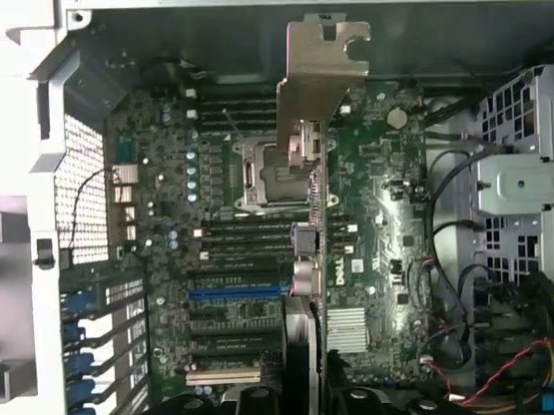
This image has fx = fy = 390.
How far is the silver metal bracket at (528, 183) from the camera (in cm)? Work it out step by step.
Actual span ≈ 4.8 cm
Edge pixels: (528, 154), (530, 213)
Span in pixels = √((530 − 528)² + (213 − 154)²) = 59 px
Depth = focal length × actual span / span in pixels = 390 × 4.8 / 59 = 31.7 cm
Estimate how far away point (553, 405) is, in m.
0.302
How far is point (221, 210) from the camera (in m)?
0.389
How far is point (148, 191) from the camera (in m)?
0.386
